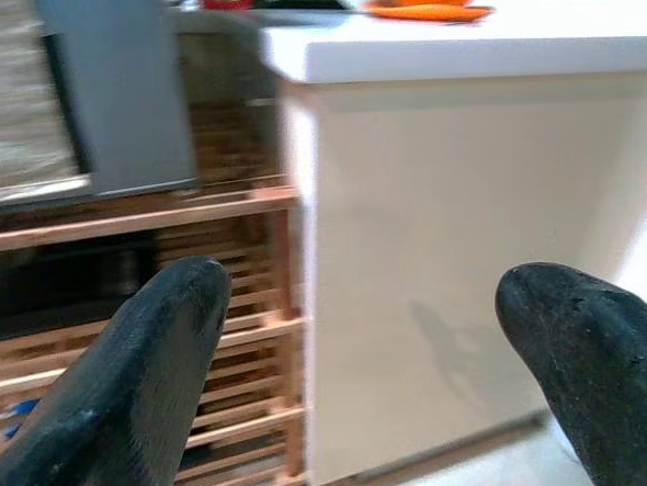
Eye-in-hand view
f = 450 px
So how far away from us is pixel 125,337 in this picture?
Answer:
0.067 meters
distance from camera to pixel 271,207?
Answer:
0.503 meters
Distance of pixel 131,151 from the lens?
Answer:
0.433 meters
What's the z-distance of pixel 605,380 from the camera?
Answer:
0.070 meters
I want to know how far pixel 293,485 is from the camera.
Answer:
0.793 meters
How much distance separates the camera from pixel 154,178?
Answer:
0.453 meters
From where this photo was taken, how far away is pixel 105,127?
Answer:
0.415 meters
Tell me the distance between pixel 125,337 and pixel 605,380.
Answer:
0.075 meters
